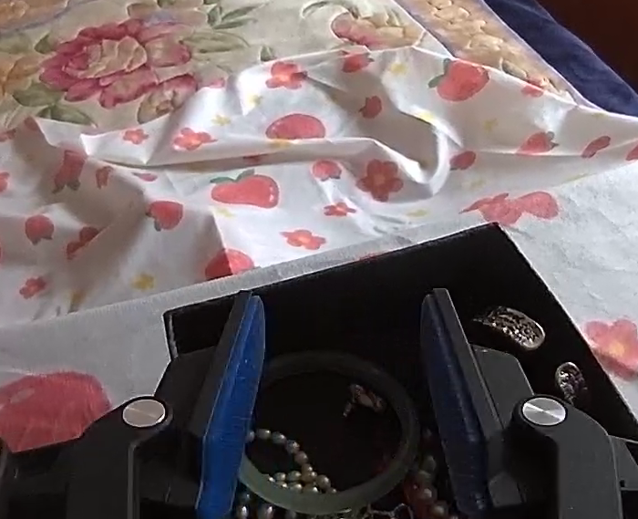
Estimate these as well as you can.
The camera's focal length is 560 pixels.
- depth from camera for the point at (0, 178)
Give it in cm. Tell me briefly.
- Looking through the camera, the point at (0, 178) is about 67.1 centimeters away.
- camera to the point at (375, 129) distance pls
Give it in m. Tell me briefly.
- Measured from the camera, the point at (375, 129) is 0.724 meters away.
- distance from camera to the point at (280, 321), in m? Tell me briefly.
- The point at (280, 321) appears at a camera distance of 0.198 meters.
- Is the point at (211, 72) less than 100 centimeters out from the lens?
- yes
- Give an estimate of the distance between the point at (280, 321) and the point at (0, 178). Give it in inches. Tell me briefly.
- distance from the point at (280, 321) to the point at (0, 178) is roughly 25.3 inches
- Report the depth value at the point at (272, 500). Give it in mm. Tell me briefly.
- From the lens, the point at (272, 500) is about 178 millimeters away.
